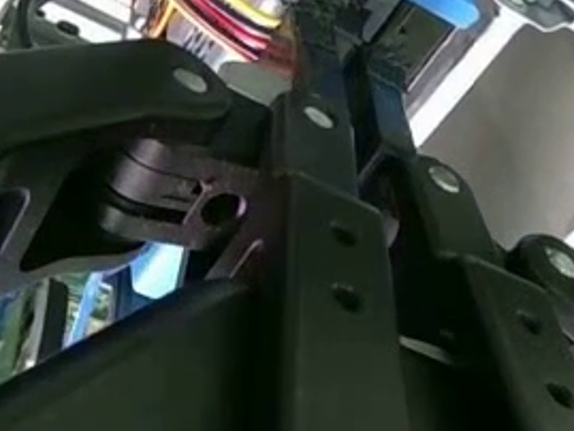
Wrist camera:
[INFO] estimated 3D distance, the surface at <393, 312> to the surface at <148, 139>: 1.6 in.
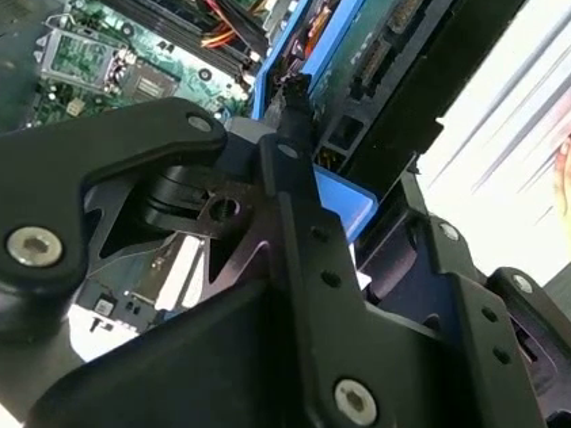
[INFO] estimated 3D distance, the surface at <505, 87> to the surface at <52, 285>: 18.4 in.
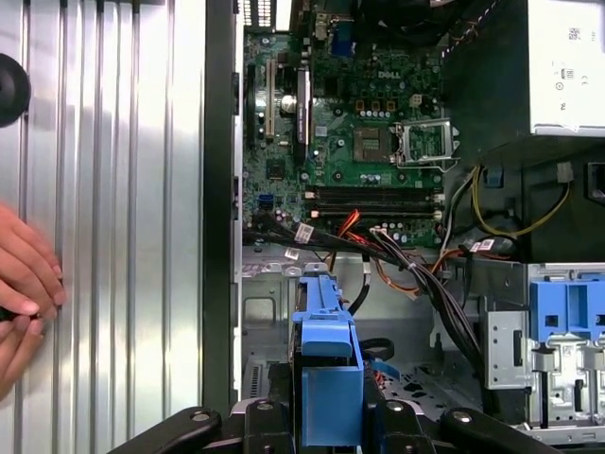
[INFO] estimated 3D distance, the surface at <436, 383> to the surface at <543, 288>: 6.9 in.
